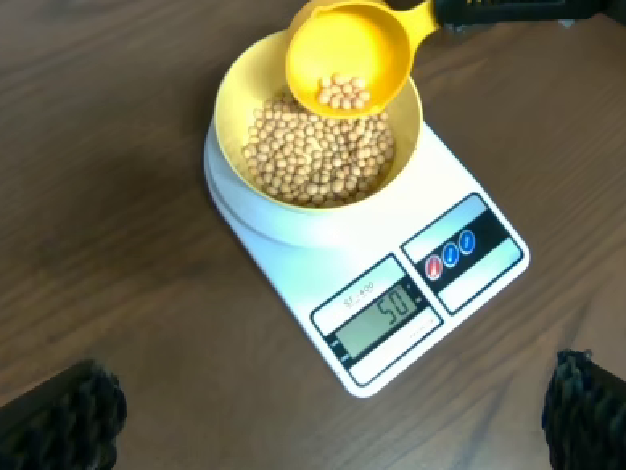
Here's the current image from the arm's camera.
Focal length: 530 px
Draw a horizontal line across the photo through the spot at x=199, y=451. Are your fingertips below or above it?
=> Above.
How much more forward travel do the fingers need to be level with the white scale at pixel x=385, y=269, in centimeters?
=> About 21.4 centimeters.
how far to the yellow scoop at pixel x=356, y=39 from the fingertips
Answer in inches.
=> About 8.3 inches.
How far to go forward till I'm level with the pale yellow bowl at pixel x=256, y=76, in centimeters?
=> About 25.7 centimeters.
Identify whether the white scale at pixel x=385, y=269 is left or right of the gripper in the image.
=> Right.
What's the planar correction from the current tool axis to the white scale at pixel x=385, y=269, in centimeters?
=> 3.0 centimeters right, then 11.2 centimeters down.
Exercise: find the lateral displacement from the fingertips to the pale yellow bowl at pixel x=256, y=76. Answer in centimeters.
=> 5.1 centimeters left.
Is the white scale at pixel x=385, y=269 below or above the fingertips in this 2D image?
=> Above.
